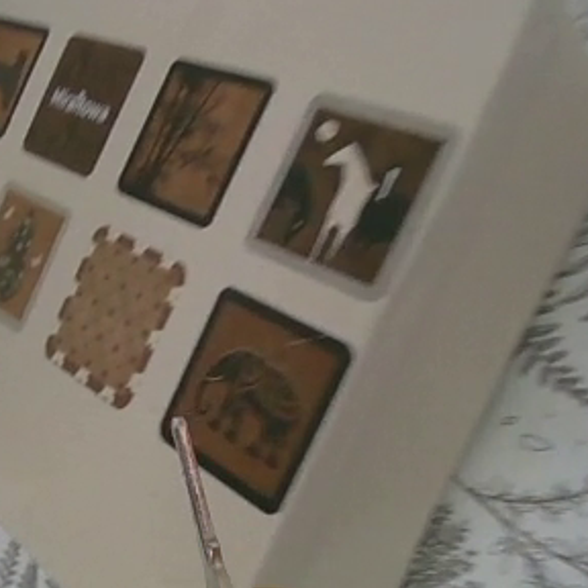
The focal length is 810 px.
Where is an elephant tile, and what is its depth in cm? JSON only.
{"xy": [260, 395], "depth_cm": 17.4}
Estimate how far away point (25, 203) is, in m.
0.243
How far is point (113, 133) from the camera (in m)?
0.224
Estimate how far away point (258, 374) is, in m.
0.176
